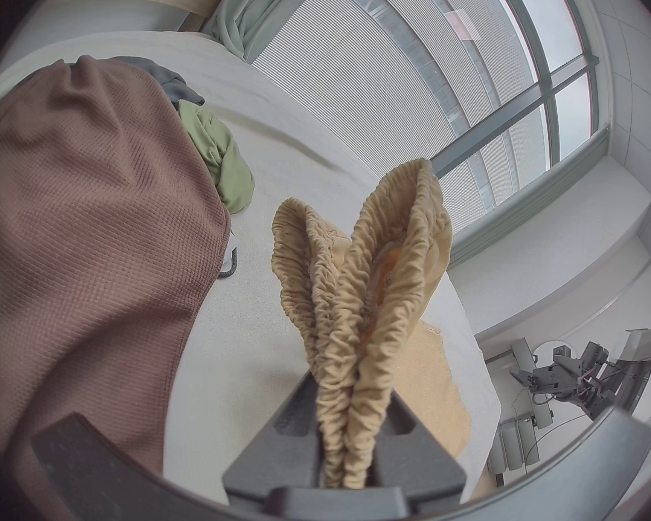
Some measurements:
Operator: If I'm looking through this camera, how far away is the surface at x=351, y=142? Measure in metres. Tell me briefly.
Robot: I'd estimate 1.123 m.
Operator: Which is at a greater distance from the camera, the surface at x=498, y=152 or the surface at x=245, y=292? Tell me briefly.
Robot: I think the surface at x=498, y=152.
Operator: I'd like the distance from the camera to the surface at x=496, y=366. Measure in metres. Tell me briefly.
Robot: The surface at x=496, y=366 sits about 1.636 m away.
Operator: Which is nearer to us in this shot, the surface at x=486, y=286 or the surface at x=394, y=162? Tell me briefly.
Robot: It looks like the surface at x=394, y=162 is nearer.
Operator: Estimate depth: the surface at x=254, y=119. Measure in metres. Tell me briefly.
Robot: Somewhere near 0.323 m.
